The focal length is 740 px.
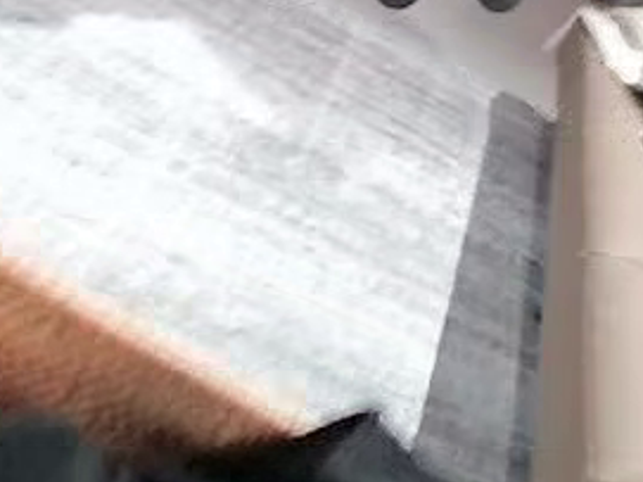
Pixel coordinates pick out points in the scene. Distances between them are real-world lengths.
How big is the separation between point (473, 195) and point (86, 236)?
495 millimetres

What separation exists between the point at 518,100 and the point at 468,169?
0.954 ft

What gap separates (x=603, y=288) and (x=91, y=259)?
1.424 ft

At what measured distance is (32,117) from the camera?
0.768 meters

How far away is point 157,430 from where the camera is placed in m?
0.417

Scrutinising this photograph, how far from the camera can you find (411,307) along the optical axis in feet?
2.600

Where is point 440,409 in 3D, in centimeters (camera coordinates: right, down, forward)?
(11.6, 16.4, 71.7)

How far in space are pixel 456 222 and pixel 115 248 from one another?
0.412m

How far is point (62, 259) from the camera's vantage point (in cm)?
67.3

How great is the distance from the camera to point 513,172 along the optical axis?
106.4cm

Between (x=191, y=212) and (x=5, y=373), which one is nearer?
(x=5, y=373)

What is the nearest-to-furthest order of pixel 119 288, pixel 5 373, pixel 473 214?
pixel 5 373 → pixel 119 288 → pixel 473 214

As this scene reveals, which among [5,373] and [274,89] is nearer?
[5,373]

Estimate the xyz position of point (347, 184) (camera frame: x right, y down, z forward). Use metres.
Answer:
(0.033, -0.068, 0.885)

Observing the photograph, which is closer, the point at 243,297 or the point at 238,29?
the point at 243,297

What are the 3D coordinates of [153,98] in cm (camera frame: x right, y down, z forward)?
(-17.5, -15.5, 85.3)

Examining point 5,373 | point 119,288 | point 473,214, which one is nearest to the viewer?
point 5,373

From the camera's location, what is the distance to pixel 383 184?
0.914 meters

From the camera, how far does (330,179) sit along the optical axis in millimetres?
880

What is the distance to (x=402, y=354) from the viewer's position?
74.2 cm

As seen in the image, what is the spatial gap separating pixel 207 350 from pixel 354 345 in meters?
0.142

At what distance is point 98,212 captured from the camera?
721 mm

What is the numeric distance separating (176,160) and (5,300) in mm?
415
